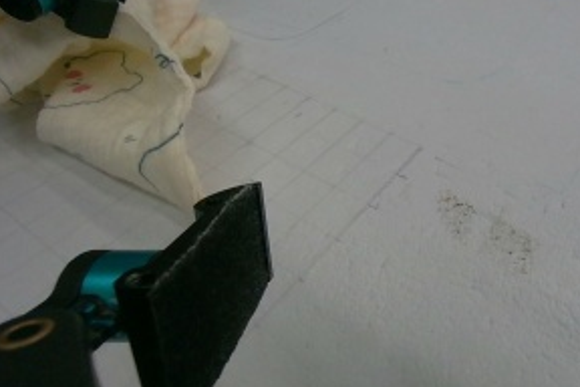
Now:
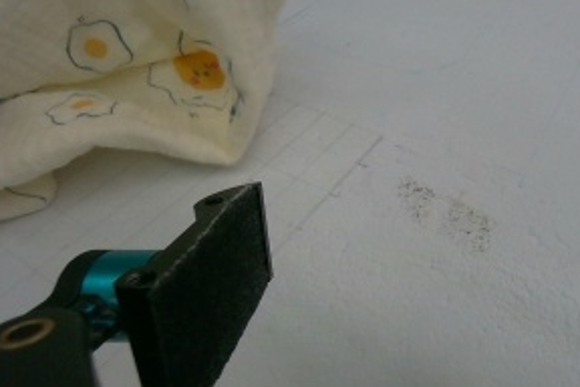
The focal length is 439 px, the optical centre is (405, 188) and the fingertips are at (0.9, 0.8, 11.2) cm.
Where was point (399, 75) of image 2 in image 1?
[438, 84]
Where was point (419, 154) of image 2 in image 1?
[459, 167]
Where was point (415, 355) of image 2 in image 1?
[457, 380]
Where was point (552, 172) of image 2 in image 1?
out of view
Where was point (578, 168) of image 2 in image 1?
out of view
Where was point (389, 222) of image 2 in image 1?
[429, 238]
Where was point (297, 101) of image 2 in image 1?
[334, 107]
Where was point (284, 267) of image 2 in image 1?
[322, 279]
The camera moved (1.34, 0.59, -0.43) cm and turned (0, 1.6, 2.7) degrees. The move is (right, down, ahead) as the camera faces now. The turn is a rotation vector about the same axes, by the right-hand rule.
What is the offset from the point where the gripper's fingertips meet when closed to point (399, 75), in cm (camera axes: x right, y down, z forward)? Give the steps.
Same point in image 1: (438, 84)
Lens distortion: small
Corrected for the turn = (438, 84) rotated by (0, -1.6, -2.7) degrees = (421, 83)
Parallax in x = 421 - 399 = 22 px
Pixels from centre = 421 - 405 = 16 px
Depth = (focal length × move right - pixels from centre × move ahead) / parallax = (439 × 1.34 - 16 × (-0.43)) / 22 = (588.26 - (-6.88)) / 22 = 595.14 / 22 = 27.1 cm
Right of the camera = (x - centre x) × depth / focal length = (399 - 405) × 27.1 / 439 = -0.4 cm
Down from the camera = (y - centre y) × depth / focal length = (75 - 188) × 27.1 / 439 = -7.0 cm
From the fingertips = (right, down, depth) - fingertips = (-0.4, -7.0, 27.1) - (0.9, 0.8, 11.2) = (-1.3, -7.8, 15.9) cm
Would the fingertips close on that exact spot? no
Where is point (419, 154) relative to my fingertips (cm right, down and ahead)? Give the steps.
Same point in image 1: (459, 167)
Lens distortion: small
Corrected for the turn = (459, 167) rotated by (0, -1.6, -2.7) degrees = (446, 165)
Parallax in x = 446 - 419 = 27 px
Pixels from centre = 446 - 405 = 41 px
Depth = (focal length × move right - pixels from centre × move ahead) / parallax = (439 × 1.34 - 41 × (-0.43)) / 27 = (588.26 - (-17.63)) / 27 = 605.89 / 27 = 22.4 cm
Right of the camera = (x - centre x) × depth / focal length = (419 - 405) × 22.4 / 439 = 0.7 cm
Down from the camera = (y - centre y) × depth / focal length = (154 - 188) × 22.4 / 439 = -1.7 cm
From the fingertips = (right, down, depth) - fingertips = (0.7, -1.7, 22.4) - (0.9, 0.8, 11.2) = (-0.2, -2.5, 11.2) cm
Would the fingertips close on that exact spot? no
